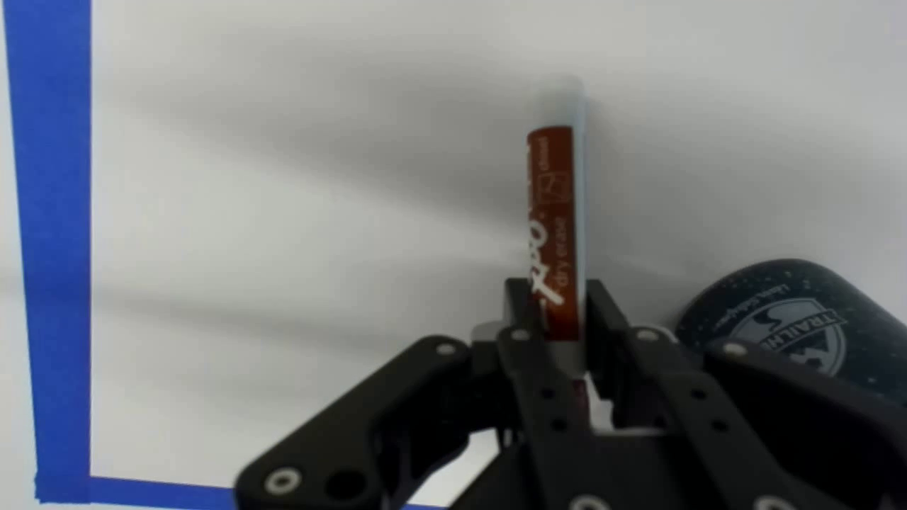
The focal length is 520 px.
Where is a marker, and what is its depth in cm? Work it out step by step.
Pixel: (555, 140)
Edges: (529, 238), (584, 237)
Apparent size = sqrt((584 - 529)^2 + (238 - 237)^2) = 55 px
Physical size ≈ 1.6 cm
Depth = focal length * physical size / apparent size = 520 * 1.6 / 55 = 15.1 cm
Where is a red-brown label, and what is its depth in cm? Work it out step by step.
Pixel: (553, 206)
Edges: (549, 127), (556, 340)
Apparent size = sqrt((556 - 549)^2 + (340 - 127)^2) = 213 px
Physical size ≈ 6.2 cm
Depth = focal length * physical size / apparent size = 520 * 6.2 / 213 = 15.1 cm
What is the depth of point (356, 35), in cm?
17.4
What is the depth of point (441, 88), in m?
0.19
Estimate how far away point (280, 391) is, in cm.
25.6
